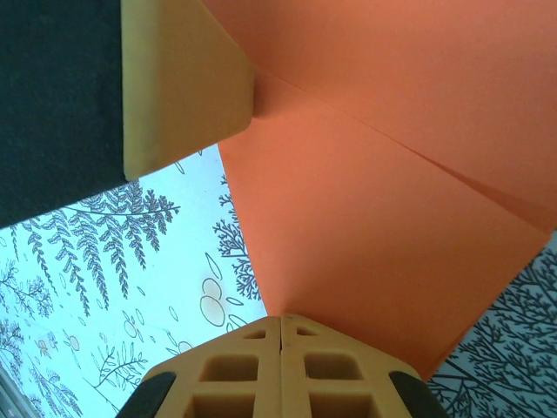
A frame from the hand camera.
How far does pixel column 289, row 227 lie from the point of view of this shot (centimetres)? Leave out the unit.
8.8

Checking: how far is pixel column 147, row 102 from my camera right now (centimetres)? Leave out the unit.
5.3

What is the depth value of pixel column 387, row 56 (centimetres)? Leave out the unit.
6.8

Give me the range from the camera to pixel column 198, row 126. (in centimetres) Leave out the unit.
6.4

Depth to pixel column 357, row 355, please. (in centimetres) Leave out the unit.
7.0

